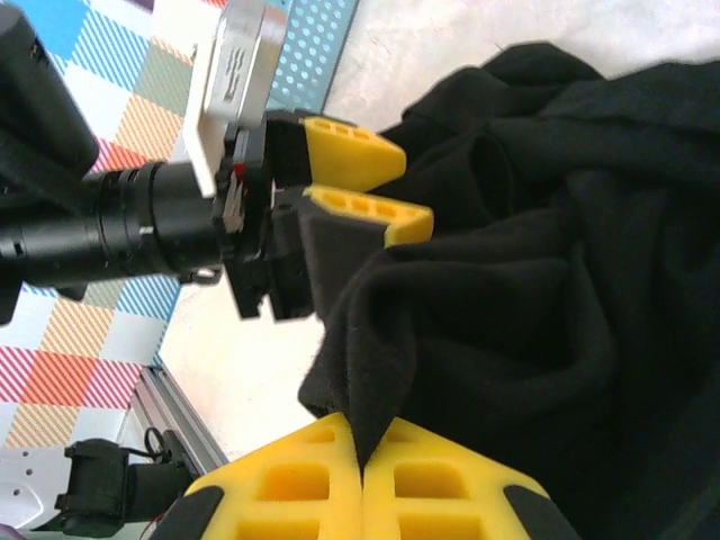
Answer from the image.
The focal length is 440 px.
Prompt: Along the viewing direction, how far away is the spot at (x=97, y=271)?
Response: 0.212 meters.

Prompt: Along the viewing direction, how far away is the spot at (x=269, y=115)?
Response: 0.246 meters.

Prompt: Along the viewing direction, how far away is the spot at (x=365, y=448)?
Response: 0.071 meters.

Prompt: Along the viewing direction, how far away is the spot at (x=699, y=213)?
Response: 0.178 meters.

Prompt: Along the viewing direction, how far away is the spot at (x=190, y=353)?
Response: 0.640 meters.

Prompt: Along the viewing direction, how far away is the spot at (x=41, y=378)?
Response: 0.694 meters.

